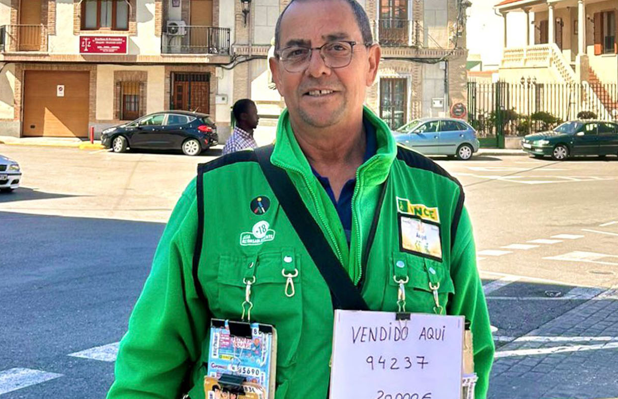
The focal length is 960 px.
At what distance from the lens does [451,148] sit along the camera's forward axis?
106 ft

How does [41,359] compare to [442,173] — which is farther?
[41,359]

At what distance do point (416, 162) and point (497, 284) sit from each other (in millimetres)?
8484

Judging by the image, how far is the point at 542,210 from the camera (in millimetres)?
18999

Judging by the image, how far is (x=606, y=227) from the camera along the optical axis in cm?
1651

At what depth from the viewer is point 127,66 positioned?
40.9 meters

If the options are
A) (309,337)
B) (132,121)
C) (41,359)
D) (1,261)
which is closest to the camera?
(309,337)

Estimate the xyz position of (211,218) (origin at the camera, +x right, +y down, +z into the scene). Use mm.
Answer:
(-250, 50, 2470)

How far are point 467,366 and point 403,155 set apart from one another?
603 mm

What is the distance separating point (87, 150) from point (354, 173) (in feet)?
110

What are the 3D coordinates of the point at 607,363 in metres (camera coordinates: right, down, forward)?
(2.23, 1.23, 7.14)

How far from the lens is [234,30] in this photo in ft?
132

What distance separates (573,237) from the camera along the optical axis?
1515 cm

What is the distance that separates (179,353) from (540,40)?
52.4 m

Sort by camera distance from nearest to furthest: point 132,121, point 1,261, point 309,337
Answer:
point 309,337, point 1,261, point 132,121

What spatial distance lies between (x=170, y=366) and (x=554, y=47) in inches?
1861

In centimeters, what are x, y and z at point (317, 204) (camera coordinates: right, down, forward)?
(2, 1, 245)

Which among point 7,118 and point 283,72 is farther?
point 7,118

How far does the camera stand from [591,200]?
20.8 metres

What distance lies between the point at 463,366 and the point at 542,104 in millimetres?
45096

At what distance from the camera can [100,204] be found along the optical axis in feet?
62.6

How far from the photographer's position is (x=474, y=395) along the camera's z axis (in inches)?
101

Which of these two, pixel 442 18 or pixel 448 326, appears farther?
pixel 442 18
